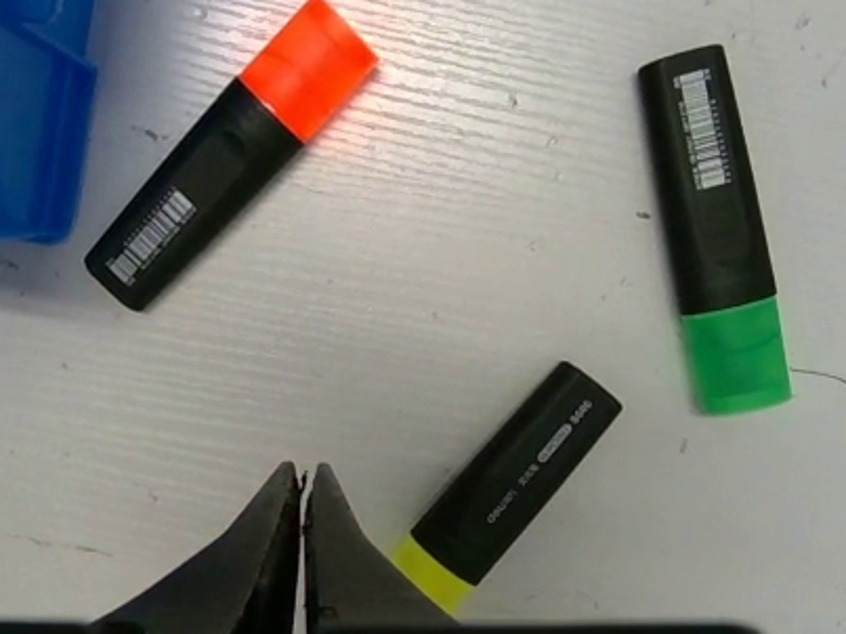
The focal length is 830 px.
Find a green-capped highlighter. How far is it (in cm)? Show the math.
Pixel: (704, 173)
Endpoints: (683, 53), (747, 410)
Apparent span = √((747 − 683)² + (410 − 53)²) = 363 px
Actual span ≈ 10.4 cm
Distance = focal length × actual span ÷ apparent span = 830 × 10.4 ÷ 363 = 23.8 cm
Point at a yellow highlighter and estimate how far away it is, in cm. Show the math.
Pixel: (513, 477)
Endpoints: (474, 457), (538, 511)
Apparent span = √((538 − 474)² + (511 − 457)²) = 84 px
Actual span ≈ 2.5 cm
Distance = focal length × actual span ÷ apparent span = 830 × 2.5 ÷ 84 = 24.7 cm
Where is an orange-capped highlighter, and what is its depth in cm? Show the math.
Pixel: (311, 68)
Endpoints: (107, 286), (349, 27)
Apparent span = √((349 − 107)² + (286 − 27)²) = 354 px
Actual span ≈ 10.3 cm
Distance = focal length × actual span ÷ apparent span = 830 × 10.3 ÷ 354 = 24.1 cm
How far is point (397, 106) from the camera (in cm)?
24.4
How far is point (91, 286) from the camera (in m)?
0.261
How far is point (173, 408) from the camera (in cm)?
26.8
